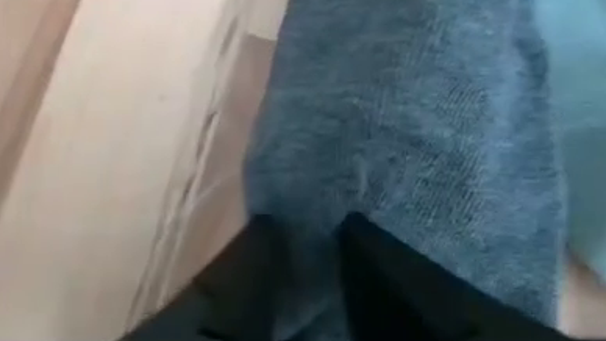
Q: the camera and the point at <350, 105> less than 0.047 meters apart? Answer yes or no.
A: No.
Q: In this photo, does the point at <420, 38> lie less than 0.2 meters from the point the shot was taken from? Answer yes or no.
A: Yes.
Q: I want to know how far the point at <289, 163> is from the camera. Tell me briefly.
A: The depth is 0.103 meters.
Q: Give me the range from the camera to the point at <538, 50>. Tell me briefly.
A: I'd say 0.117 meters.
Q: Check: the point at <294, 260> nearer than 0.2 meters to camera? Answer yes or no.
A: Yes.
Q: depth from camera for the point at <64, 127>
Tell me briefly.
A: Approximately 0.112 meters.
Q: Camera distance of the point at <96, 155>? Tell me briefly.
A: It's about 0.111 meters away.
